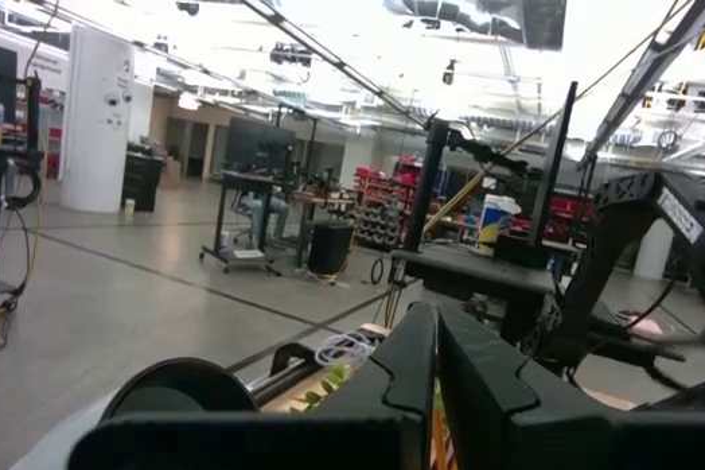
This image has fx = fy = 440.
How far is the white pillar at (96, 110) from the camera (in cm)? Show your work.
True size ≈ 165.6 cm
Edge pixels: (87, 211), (104, 35)
Apparent size = sqrt((104 - 87)^2 + (211 - 35)^2) = 177 px
Distance from the camera = focal length * true size / apparent size = 440 * 165.6 / 177 = 411.7 cm
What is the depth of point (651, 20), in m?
3.200
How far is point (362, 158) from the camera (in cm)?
517.7
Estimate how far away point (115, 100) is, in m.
4.145
